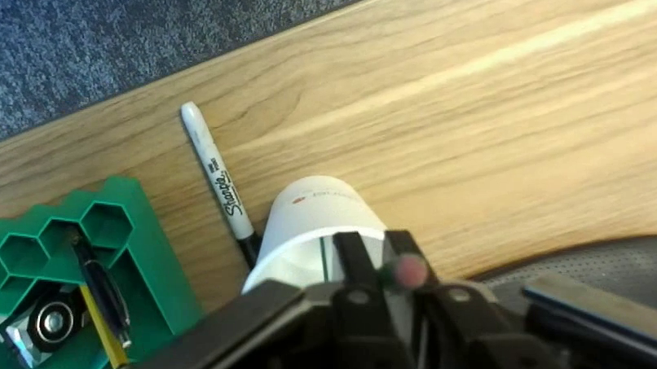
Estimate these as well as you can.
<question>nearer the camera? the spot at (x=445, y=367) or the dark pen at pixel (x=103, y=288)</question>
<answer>spot at (x=445, y=367)</answer>
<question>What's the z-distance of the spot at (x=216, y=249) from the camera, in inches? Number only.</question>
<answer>14.6</answer>
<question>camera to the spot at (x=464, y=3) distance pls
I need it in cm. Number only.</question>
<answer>33.4</answer>
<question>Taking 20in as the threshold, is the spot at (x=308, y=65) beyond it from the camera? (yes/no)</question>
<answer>No.</answer>
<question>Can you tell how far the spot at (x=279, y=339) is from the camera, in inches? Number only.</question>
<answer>4.4</answer>
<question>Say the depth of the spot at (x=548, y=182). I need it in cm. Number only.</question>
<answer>37.5</answer>
